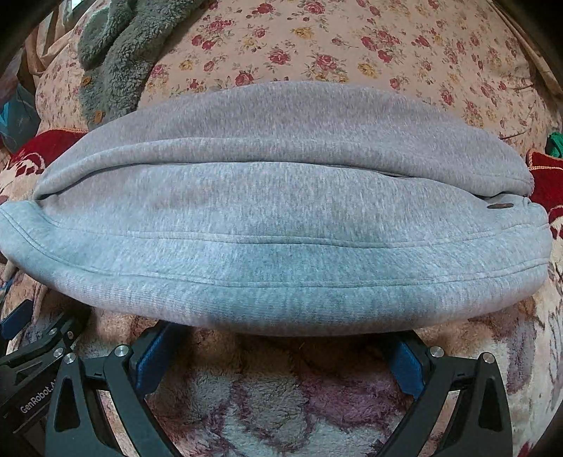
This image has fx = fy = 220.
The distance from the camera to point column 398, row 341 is 7.5 cm.
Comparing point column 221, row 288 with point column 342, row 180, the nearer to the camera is point column 221, row 288.
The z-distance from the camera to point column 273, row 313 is 8.0 cm.
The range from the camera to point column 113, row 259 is 11.3 cm.
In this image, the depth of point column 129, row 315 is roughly 10.0 cm.
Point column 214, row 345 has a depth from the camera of 9.4 cm.
